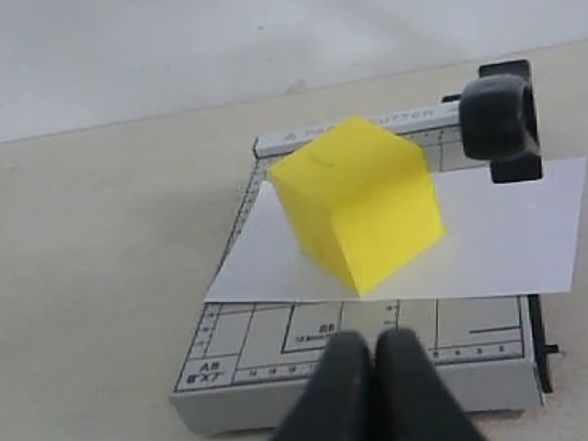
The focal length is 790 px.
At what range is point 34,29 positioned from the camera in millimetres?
718

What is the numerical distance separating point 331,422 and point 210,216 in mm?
510

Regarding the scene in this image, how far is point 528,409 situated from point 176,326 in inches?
9.02

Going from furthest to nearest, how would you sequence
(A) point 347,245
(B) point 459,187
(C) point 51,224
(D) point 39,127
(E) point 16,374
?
(D) point 39,127
(C) point 51,224
(E) point 16,374
(B) point 459,187
(A) point 347,245

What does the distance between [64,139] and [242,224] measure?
0.348 meters

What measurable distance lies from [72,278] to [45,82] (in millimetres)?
251

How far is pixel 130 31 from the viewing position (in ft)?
2.301

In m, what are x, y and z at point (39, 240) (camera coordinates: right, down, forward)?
(-0.198, 0.015, 0.646)

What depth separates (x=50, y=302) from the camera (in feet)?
1.878

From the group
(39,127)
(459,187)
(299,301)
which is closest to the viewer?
(299,301)

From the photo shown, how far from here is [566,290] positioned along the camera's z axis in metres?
0.372

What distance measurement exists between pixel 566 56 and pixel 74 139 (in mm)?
464

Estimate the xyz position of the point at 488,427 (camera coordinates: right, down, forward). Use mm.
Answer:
(92, 97, 371)

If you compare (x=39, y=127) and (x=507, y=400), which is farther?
(x=39, y=127)

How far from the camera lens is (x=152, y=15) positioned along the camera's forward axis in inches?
27.00

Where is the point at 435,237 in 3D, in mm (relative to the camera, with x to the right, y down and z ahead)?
(77, 9, 426)

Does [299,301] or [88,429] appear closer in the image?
[299,301]

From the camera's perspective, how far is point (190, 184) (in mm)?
642

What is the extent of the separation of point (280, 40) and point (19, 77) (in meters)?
0.253

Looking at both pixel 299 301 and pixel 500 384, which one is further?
pixel 299 301

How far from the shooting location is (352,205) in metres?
0.385

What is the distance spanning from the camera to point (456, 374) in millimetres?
358

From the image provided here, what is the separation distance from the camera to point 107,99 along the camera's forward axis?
75.8 centimetres
